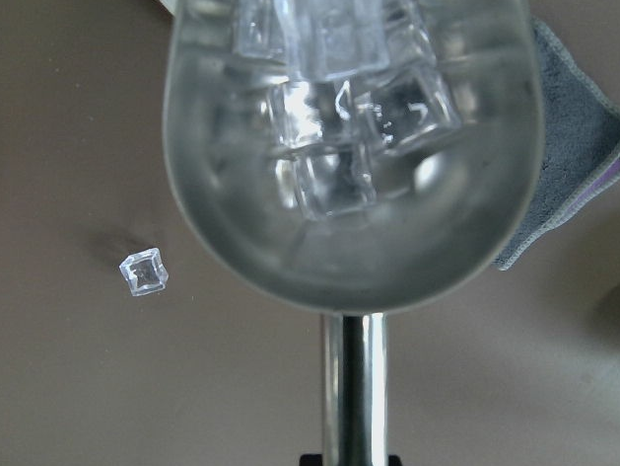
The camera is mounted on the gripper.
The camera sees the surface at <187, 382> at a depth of 354 mm.
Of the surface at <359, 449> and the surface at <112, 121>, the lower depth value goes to the surface at <359, 449>.
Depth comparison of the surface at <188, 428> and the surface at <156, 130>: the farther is the surface at <188, 428>.
